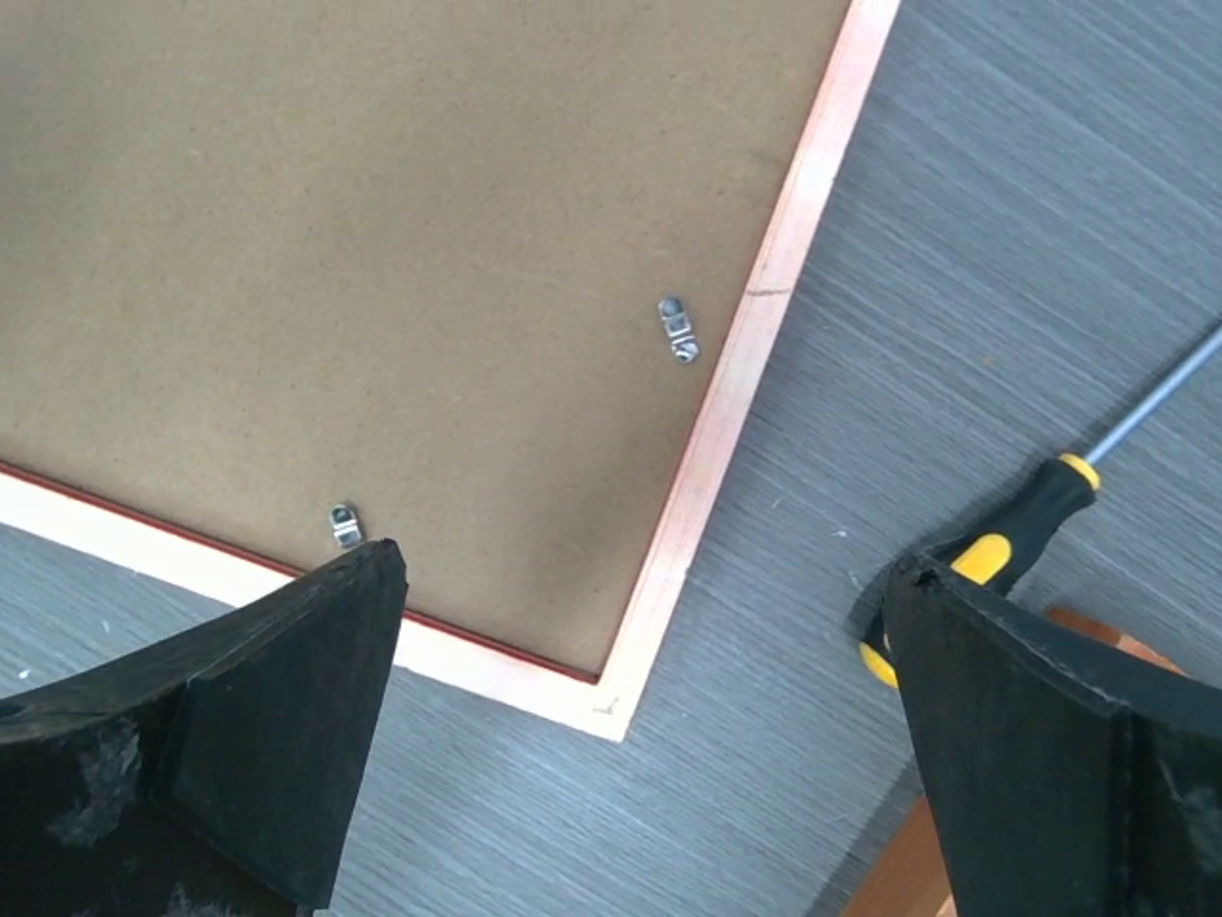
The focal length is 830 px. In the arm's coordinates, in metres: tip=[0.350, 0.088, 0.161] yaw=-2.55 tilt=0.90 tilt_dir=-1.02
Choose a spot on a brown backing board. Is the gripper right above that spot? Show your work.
Brown backing board: at (275, 243)
Where the gripper would land: (621, 531)
Error right in the picture ≈ -0.121 m
Error up in the picture ≈ 0.099 m
Picture right, in the arm's axes = (cos(yaw), sin(yaw)) = (cos(-2.55), sin(-2.55)) = (-0.830, -0.558)
Picture up, in the arm's axes = (-sin(yaw), cos(yaw)) = (0.558, -0.830)
Move = error right × picture right + error up × picture up = -0.121 × (-0.830, -0.558) + 0.099 × (0.558, -0.830) = (0.156, -0.015) m
Goal = tip + move = (0.350, 0.088) + (0.156, -0.015) = (0.506, 0.073) m
Distance to move = √(0.156² + (-0.015)²) = 0.157 m
Lined up (within 0.02 m)? 0.157 ≥ 0.02, so no
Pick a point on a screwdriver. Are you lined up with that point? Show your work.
Screwdriver: at (1001, 545)
Where the gripper would land: (621, 531)
Error right in the picture ≈ 0.128 m
Error up in the picture ≈ -0.004 m
Picture right, in the arm's axes = (cos(yaw), sin(yaw)) = (cos(-2.55), sin(-2.55)) = (-0.830, -0.558)
Picture up, in the arm's axes = (-sin(yaw), cos(yaw)) = (0.558, -0.830)
Move = error right × picture right + error up × picture up = 0.128 × (-0.830, -0.558) + (-0.004) × (0.558, -0.830) = (-0.108, -0.068) m
Goal = tip + move = (0.350, 0.088) + (-0.108, -0.068) = (0.242, 0.020) m
Distance to move = √((-0.108)² + (-0.068)²) = 0.128 m
Lined up (within 0.02 m)? 0.128 ≥ 0.02, so no
